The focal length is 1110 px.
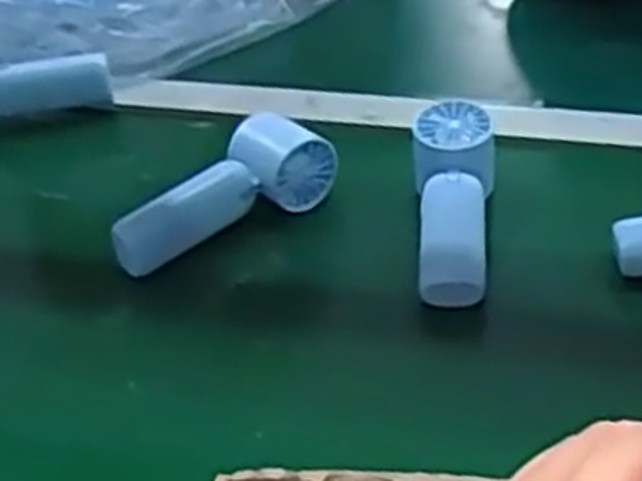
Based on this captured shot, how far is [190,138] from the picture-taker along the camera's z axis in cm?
94.8

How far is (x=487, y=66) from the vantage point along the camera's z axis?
4.036ft

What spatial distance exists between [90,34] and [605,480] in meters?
0.712

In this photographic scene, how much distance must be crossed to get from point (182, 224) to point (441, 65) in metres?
0.582

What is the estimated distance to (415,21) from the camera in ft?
3.963

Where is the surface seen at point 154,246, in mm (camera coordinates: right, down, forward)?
(-104, 4, 714)

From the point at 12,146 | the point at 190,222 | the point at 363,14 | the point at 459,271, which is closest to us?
the point at 459,271

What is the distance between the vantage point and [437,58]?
4.029 feet

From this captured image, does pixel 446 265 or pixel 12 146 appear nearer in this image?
pixel 446 265

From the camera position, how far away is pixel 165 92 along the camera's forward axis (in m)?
0.921

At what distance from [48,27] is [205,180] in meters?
0.296

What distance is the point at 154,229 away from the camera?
0.714m

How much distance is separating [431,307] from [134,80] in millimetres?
372

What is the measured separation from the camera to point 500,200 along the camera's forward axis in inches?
29.24

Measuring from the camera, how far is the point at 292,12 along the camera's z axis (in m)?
0.971

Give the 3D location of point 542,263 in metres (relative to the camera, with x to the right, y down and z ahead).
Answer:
(0.140, 0.014, 0.695)

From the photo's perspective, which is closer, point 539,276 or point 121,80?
point 539,276

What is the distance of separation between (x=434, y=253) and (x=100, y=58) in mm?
351

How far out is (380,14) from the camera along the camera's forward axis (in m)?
1.195

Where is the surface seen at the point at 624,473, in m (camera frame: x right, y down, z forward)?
(0.087, 0.067, 0.314)

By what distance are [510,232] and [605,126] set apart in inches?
4.75

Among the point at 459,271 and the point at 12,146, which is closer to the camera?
the point at 459,271

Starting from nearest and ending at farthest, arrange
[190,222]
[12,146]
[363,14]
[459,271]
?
[459,271], [190,222], [12,146], [363,14]
